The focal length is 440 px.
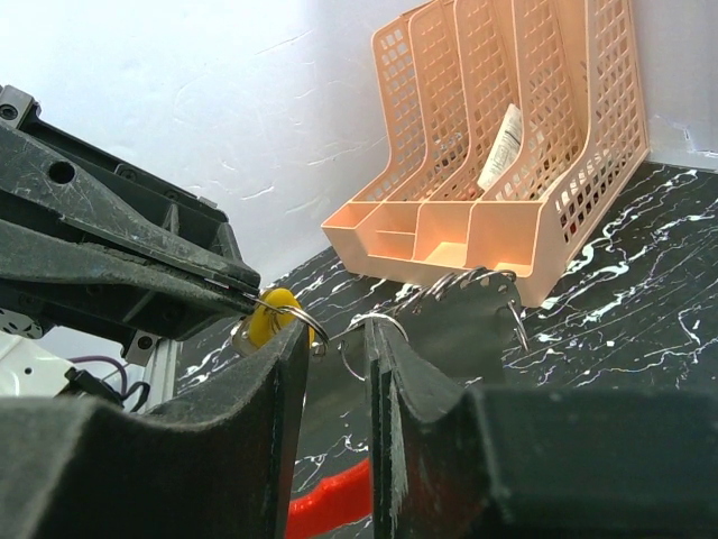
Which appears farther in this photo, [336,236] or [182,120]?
[182,120]

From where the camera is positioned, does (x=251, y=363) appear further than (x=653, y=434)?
Yes

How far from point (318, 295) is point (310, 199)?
0.201 metres

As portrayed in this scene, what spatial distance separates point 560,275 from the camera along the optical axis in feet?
1.542

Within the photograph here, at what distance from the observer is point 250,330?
0.140 meters

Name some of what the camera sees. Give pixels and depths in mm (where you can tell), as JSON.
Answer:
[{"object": "wire ring", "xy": [401, 328]}, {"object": "yellow-headed key", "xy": [269, 314], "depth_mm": 136}]

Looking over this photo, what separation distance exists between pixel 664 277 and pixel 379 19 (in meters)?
0.581

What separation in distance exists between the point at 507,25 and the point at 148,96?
1.730 ft

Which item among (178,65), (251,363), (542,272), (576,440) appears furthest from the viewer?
(178,65)

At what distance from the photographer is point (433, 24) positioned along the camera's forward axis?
0.638m

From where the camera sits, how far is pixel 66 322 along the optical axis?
18.1 cm

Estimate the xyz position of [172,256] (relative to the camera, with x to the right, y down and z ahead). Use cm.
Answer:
(-5.6, -0.5, 13.1)

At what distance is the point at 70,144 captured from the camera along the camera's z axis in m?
0.181

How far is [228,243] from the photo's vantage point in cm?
18.0

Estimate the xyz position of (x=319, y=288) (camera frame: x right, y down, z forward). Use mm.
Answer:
(-64, 23, 700)

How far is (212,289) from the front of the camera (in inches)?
5.14

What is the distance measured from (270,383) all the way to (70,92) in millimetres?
727

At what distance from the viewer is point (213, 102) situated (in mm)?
690
